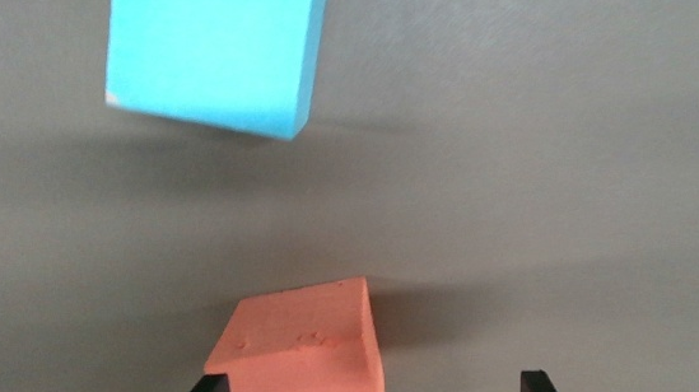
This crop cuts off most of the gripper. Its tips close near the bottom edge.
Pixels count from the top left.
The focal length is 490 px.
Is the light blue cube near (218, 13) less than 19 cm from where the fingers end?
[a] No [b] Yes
[b] Yes
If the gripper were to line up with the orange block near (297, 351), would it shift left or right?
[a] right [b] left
[b] left
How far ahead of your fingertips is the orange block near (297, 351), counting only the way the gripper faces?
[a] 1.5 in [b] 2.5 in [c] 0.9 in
[c] 0.9 in
